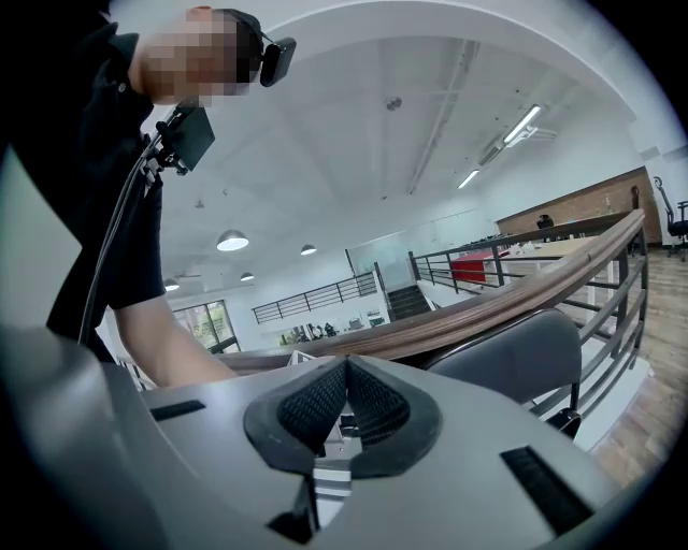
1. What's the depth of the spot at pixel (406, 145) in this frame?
Close to 297.4 cm.
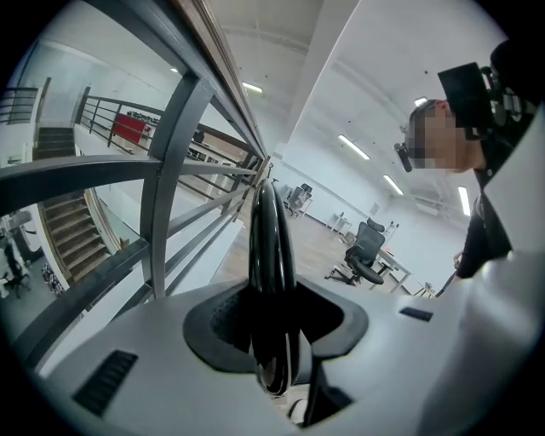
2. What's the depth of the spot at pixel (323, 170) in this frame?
Close to 489.5 cm.
